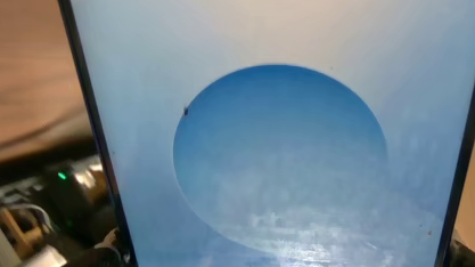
up or down, gripper frame, gripper line to the phone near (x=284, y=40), how far
No need to be exact.

up: 56 mm

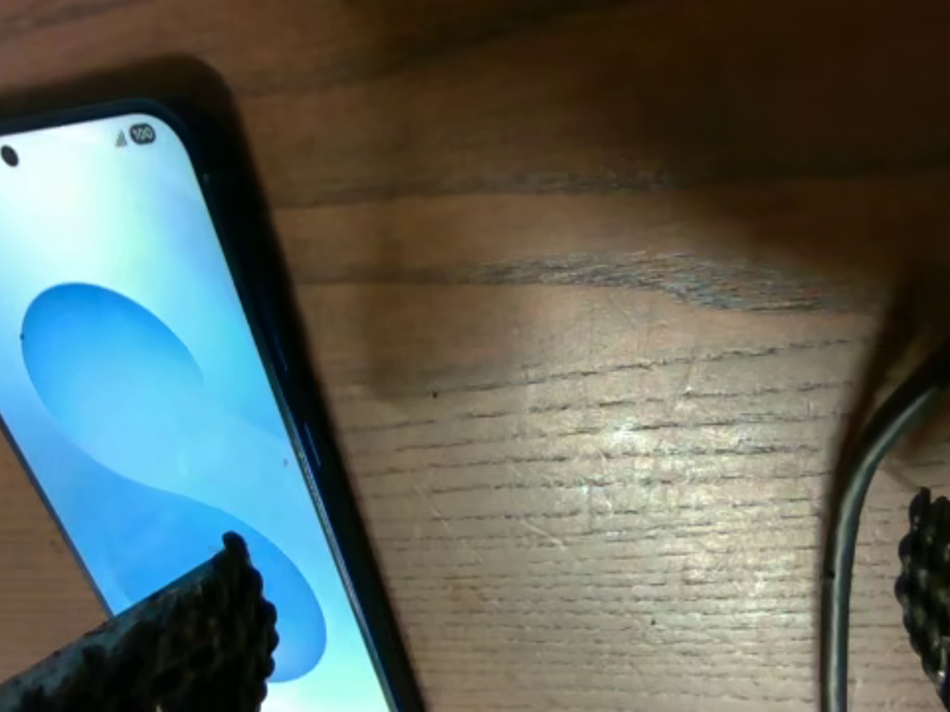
up or down, gripper frame, gripper line to the phone, how far
No need to be exact.

up: 31 mm

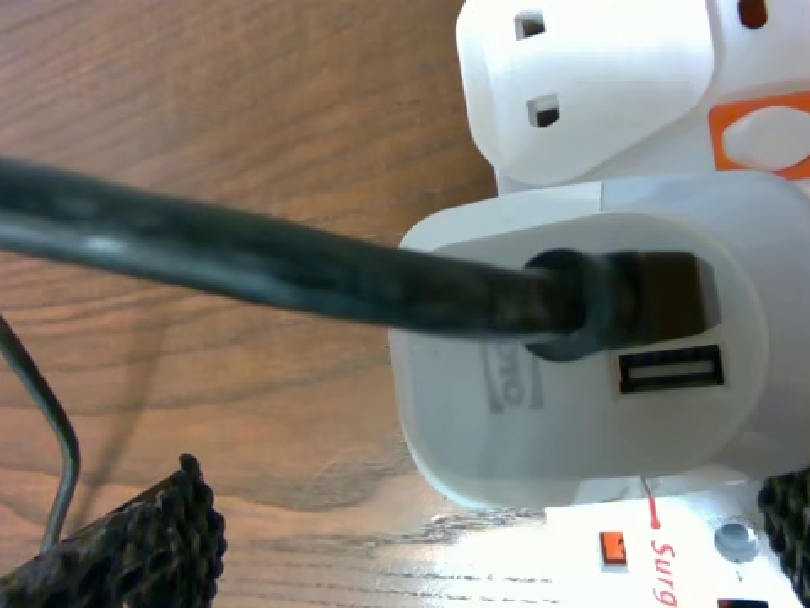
up or down, gripper frame, gripper line to the white adapter near (x=701, y=411), how far
No need to be exact.

up: 28 mm

